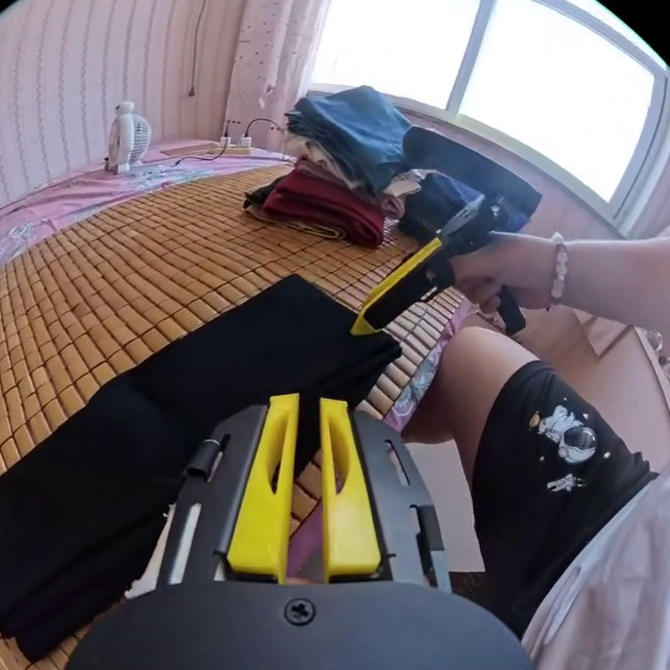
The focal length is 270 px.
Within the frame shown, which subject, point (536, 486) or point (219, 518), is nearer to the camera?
point (219, 518)

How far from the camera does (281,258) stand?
461mm

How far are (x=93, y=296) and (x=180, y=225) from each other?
0.252m

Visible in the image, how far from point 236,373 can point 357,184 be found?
1.484ft

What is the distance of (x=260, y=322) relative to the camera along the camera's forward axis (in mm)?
321

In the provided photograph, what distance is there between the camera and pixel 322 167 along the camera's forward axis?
521 mm

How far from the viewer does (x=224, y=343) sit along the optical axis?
0.286 m

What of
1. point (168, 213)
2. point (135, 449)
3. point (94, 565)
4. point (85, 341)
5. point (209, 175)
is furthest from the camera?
point (209, 175)

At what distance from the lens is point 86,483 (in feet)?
0.471

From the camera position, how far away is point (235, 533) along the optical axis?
5.4 cm

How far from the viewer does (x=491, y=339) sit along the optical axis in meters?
0.392

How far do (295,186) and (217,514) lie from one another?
1.902ft

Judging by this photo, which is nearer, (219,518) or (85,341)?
(219,518)

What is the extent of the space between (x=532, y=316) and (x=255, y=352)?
162.8cm

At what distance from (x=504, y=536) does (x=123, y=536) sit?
36.5 centimetres

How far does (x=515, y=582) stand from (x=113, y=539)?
36.9cm

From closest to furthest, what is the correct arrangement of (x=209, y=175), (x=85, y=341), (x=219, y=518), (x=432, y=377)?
(x=219, y=518) < (x=85, y=341) < (x=432, y=377) < (x=209, y=175)

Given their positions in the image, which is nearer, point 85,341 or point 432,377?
point 85,341

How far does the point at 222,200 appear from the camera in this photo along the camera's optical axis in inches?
24.99

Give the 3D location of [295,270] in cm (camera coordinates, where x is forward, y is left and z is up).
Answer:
(44.4, 6.3, 10.6)

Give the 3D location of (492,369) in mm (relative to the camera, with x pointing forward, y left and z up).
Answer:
(342, -215, -37)

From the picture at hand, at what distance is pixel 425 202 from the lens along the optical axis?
24.17 inches

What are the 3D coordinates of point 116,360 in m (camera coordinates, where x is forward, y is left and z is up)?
(0.254, 0.251, -0.017)
